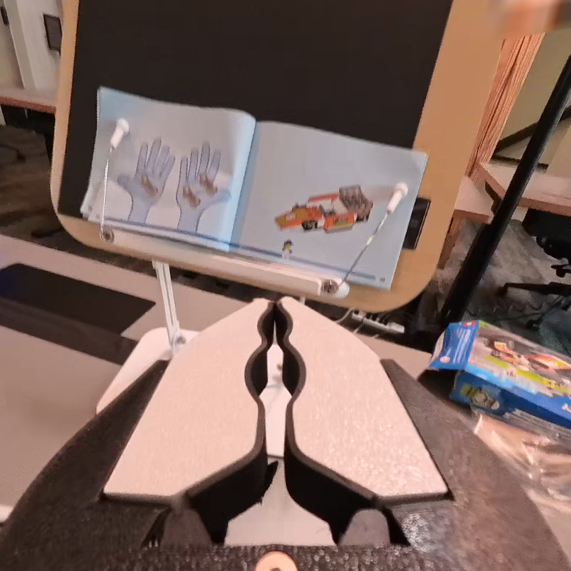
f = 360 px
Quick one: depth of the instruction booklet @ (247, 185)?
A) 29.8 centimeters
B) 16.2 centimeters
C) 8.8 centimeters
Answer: A) 29.8 centimeters
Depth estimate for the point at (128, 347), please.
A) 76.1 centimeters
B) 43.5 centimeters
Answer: B) 43.5 centimeters
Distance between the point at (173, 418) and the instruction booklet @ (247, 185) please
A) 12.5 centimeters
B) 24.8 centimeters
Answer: B) 24.8 centimeters
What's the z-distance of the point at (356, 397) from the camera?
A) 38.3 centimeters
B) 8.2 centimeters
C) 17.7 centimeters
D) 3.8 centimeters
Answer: B) 8.2 centimeters
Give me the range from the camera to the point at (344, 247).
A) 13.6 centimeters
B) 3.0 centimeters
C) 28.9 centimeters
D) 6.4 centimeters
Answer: C) 28.9 centimeters
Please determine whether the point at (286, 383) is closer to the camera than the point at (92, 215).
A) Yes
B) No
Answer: A) Yes
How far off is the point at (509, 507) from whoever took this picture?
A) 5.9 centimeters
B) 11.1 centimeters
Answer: A) 5.9 centimeters
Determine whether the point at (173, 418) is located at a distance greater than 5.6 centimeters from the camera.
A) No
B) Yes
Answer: B) Yes
